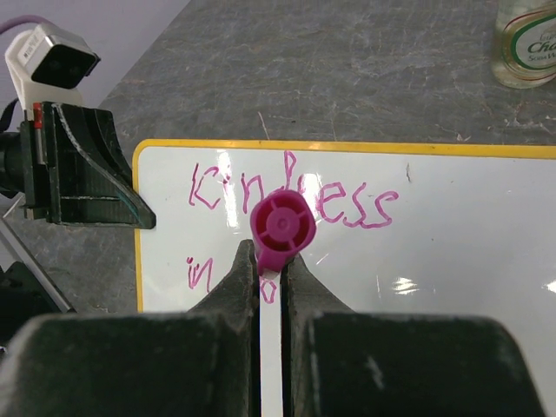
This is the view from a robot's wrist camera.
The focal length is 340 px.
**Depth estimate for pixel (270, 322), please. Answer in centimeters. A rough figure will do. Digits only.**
23

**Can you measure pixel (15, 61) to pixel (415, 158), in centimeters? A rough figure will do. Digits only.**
31

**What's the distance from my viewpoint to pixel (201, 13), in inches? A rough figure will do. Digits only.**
25

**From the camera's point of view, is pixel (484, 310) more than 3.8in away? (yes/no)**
Yes.

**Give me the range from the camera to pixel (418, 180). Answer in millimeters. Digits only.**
178

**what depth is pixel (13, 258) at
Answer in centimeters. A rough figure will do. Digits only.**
51

